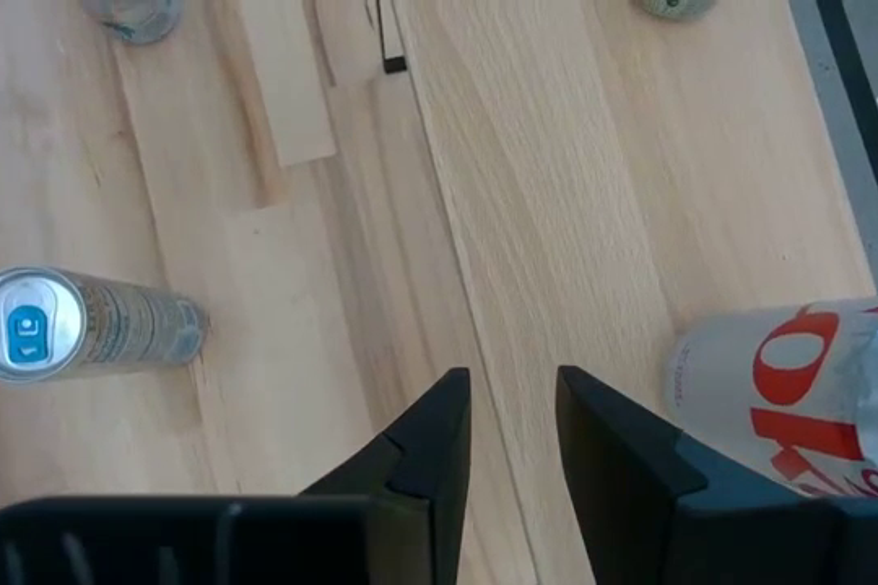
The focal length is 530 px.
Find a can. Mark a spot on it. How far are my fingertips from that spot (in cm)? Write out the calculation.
Where the fingertips would meet: at (520, 386), depth ≈ 10.9 cm
Can: at (56, 324), depth ≈ 23.3 cm
Ahead = object depth - fingertip depth = 23.3 - 10.9 = 12.4 cm
Right of the fingertips ≈ -19.4 cm
Down from the fingertips ≈ -0.6 cm
Straight-line distance = sqrt(ahead^2 + right^2 + down^2) = sqrt(12.4^2 + (-19.4)^2 + (-0.6)^2) = 23.0 cm
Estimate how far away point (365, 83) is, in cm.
39.4
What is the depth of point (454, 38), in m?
0.249
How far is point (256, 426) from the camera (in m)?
0.364
